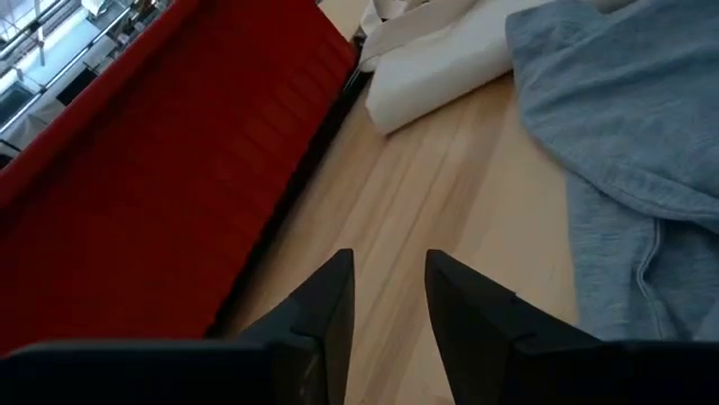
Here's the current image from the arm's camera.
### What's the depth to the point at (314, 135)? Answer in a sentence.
Seen from the camera, the point at (314, 135) lies at a depth of 0.485 meters.

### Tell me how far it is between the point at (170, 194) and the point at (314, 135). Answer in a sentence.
Taking depth into account, the point at (170, 194) and the point at (314, 135) are 0.203 meters apart.

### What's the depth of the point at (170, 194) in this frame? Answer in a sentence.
From where the picture was taken, the point at (170, 194) is about 0.340 meters away.

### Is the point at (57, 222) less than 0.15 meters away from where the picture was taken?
no

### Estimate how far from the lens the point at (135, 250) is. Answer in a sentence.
The distance from the camera to the point at (135, 250) is 0.316 meters.

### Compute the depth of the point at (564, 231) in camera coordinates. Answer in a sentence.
In camera coordinates, the point at (564, 231) has a depth of 0.215 meters.

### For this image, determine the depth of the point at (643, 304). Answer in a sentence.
The distance between the lens and the point at (643, 304) is 0.163 meters.

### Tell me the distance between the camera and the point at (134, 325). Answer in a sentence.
The point at (134, 325) appears at a camera distance of 0.312 meters.

